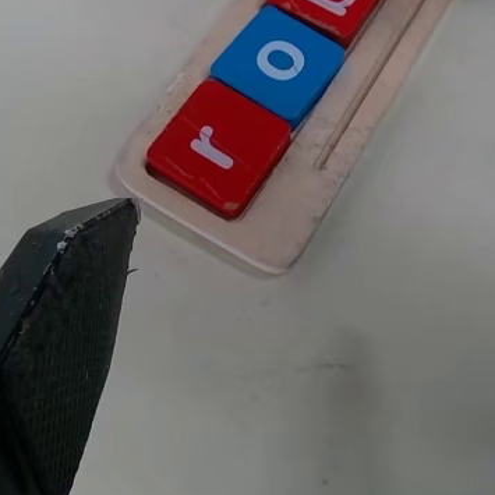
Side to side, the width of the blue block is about 3.1 centimetres.
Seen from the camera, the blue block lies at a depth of 16.2 centimetres.
